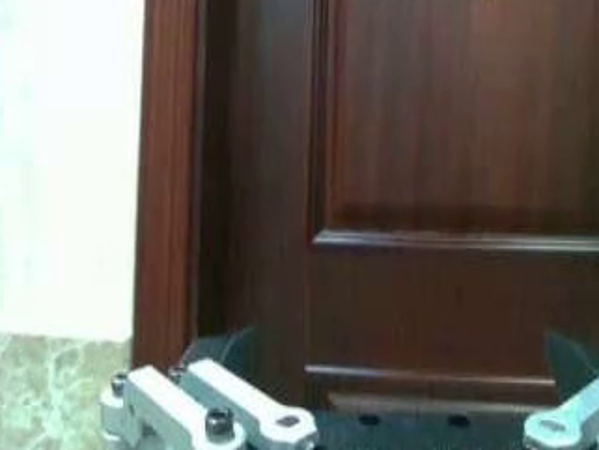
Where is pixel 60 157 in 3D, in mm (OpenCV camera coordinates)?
(-303, -67, 815)

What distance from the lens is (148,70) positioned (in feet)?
2.511

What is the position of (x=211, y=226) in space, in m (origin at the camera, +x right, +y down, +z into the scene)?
(-0.109, 0.000, 0.800)

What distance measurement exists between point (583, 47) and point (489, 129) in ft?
0.491

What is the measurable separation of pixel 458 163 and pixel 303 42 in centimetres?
24.6

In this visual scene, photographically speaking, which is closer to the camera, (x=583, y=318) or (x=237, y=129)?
(x=583, y=318)

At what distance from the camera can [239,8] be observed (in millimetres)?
852

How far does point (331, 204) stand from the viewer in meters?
0.827

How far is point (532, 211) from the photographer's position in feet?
2.539

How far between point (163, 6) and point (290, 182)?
23.6cm

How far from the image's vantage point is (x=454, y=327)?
2.606 feet

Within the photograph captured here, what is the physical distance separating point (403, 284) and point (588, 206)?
254mm

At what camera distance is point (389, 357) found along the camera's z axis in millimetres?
812

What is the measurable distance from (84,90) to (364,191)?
0.377m

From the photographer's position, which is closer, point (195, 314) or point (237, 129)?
point (195, 314)

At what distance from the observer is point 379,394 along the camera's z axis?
0.814 m

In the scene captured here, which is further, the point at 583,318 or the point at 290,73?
the point at 290,73

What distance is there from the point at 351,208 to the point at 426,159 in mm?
112

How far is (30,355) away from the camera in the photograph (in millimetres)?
798

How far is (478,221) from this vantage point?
788 mm

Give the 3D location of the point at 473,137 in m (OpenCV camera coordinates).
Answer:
(0.232, -0.088, 0.790)
